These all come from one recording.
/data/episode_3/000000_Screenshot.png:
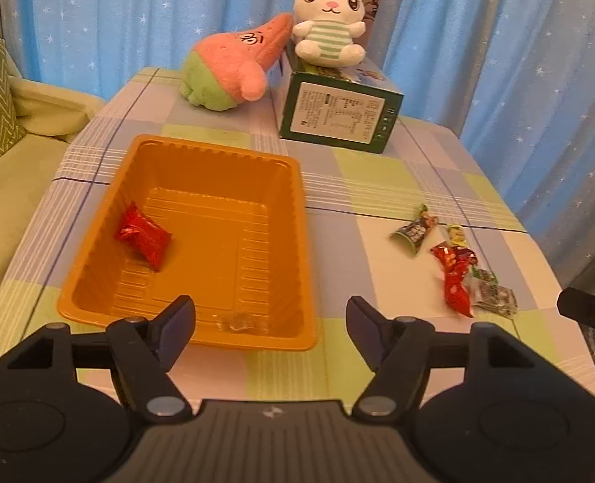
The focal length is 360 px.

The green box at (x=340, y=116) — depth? Roughly 59.7 centimetres
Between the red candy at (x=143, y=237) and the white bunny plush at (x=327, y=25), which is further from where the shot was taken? The white bunny plush
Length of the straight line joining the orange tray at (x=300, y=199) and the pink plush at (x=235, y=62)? Roughly 32.8 centimetres
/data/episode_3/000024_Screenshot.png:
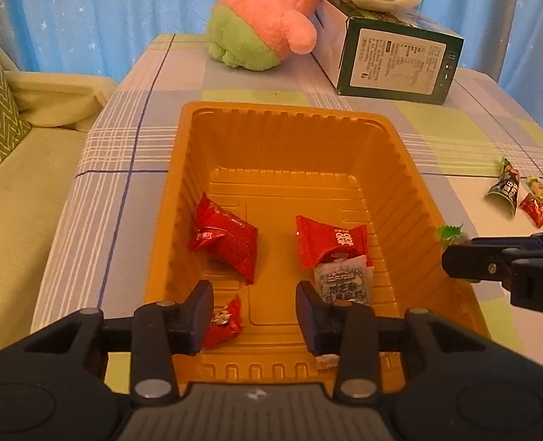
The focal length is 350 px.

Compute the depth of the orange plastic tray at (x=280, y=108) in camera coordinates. Roughly 33.3 centimetres
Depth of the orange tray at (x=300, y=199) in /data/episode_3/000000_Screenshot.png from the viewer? Roughly 41.1 centimetres
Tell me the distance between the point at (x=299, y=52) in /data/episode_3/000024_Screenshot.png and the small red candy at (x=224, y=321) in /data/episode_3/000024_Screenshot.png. Roughly 39.4 centimetres
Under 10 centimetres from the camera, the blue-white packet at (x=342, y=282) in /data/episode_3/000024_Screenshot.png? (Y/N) N
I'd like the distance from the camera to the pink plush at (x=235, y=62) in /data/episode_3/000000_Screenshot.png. Roughly 57.0 centimetres
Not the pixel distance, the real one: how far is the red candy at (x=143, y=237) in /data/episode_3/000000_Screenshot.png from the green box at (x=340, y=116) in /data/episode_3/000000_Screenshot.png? Roughly 40.2 centimetres
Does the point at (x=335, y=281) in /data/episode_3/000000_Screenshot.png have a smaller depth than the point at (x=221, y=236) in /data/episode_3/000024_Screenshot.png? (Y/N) N
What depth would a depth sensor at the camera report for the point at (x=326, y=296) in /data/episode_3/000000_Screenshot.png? Roughly 40.5 centimetres
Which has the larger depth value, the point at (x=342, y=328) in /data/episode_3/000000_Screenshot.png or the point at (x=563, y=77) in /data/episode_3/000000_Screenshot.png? The point at (x=563, y=77) in /data/episode_3/000000_Screenshot.png
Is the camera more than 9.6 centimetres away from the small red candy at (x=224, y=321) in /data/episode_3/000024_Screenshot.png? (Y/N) Y
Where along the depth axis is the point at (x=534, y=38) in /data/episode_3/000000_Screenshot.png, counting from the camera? Roughly 69.9 centimetres
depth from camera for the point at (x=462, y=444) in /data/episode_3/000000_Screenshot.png Roughly 5.0 centimetres
